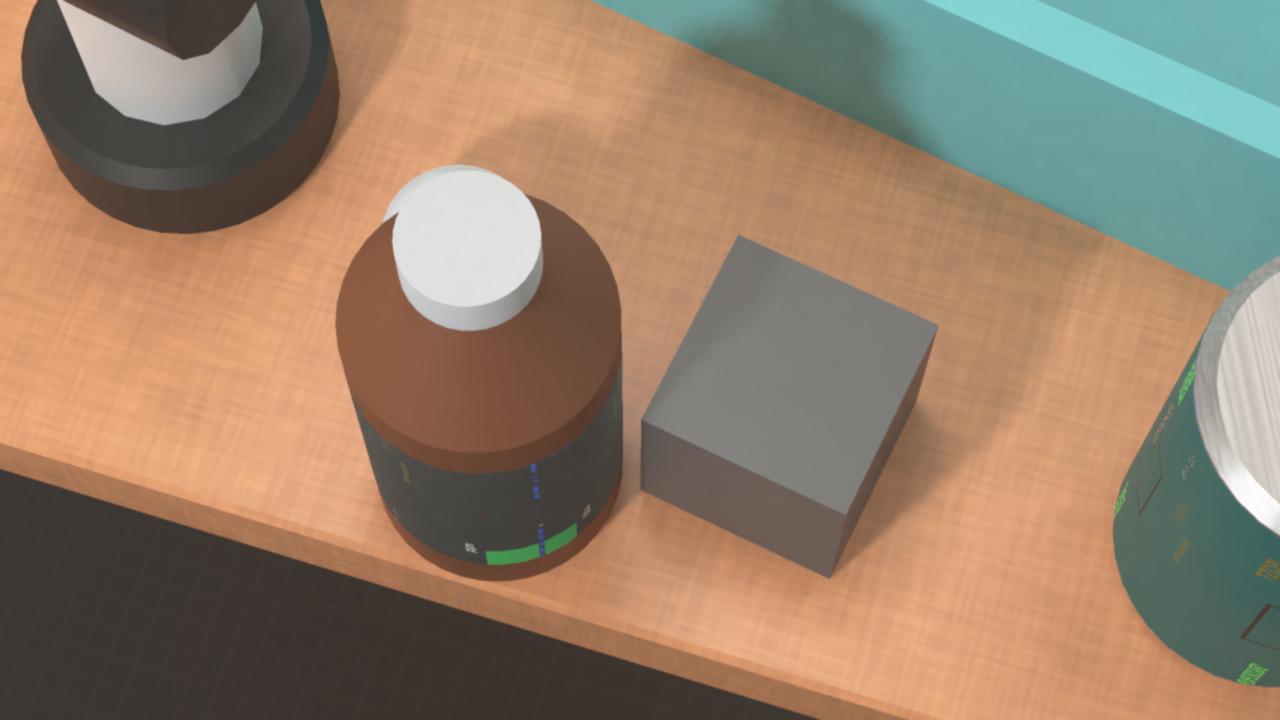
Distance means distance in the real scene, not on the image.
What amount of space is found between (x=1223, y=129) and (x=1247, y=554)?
108mm

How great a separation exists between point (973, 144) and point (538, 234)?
183mm

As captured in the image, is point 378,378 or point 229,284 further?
point 229,284

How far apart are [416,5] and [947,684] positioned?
23.1 centimetres

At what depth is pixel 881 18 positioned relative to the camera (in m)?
0.643

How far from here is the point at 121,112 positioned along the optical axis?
658 millimetres

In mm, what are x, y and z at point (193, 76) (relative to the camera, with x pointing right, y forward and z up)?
(-108, 638, 69)

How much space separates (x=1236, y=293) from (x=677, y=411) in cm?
13.1

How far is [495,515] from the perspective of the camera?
601mm

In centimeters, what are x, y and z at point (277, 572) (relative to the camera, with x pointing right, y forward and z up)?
(-22.5, 162.8, -13.2)

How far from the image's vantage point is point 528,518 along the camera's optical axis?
608mm

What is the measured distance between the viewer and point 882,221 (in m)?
0.687

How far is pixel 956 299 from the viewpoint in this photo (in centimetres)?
67.9

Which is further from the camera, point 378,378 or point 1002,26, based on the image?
point 1002,26

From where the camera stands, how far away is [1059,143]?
65.5 centimetres

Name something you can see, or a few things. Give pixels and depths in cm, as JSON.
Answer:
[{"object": "bottle", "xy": [486, 376], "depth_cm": 54.8}]

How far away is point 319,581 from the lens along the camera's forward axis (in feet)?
5.336

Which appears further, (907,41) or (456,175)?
(907,41)
